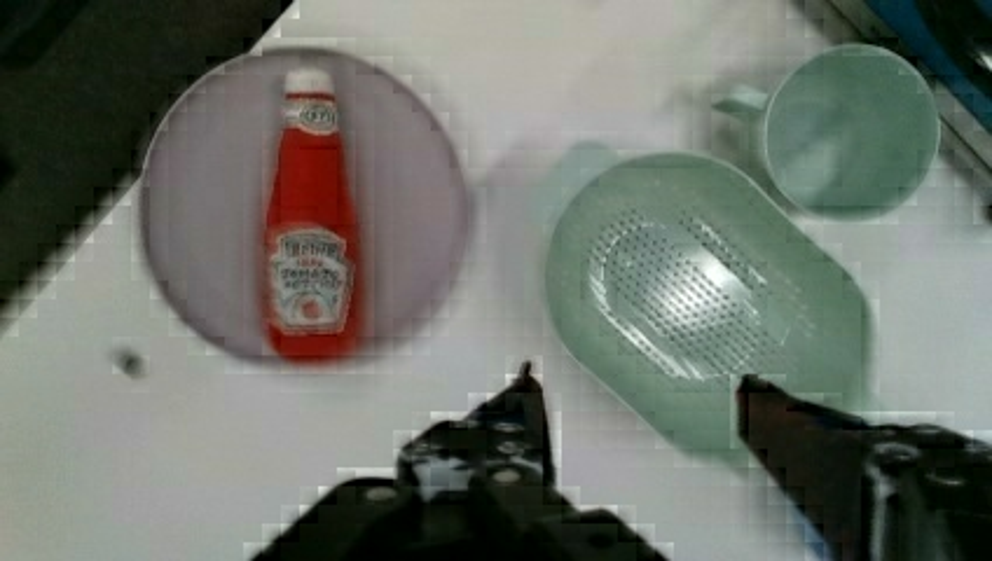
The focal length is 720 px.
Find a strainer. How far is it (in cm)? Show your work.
Location: (700, 298)
Edge pixels: (623, 398), (793, 224)
Size in pixels = sqrt((793 - 623)^2 + (398 - 224)^2) = 243 px
Actual size ≈ 17.5 cm
Depth = focal length * actual size / size in pixels = 720 * 17.5 / 243 = 51.9 cm
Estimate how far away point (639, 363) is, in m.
0.526
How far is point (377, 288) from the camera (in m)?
0.542
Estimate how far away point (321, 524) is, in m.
0.097
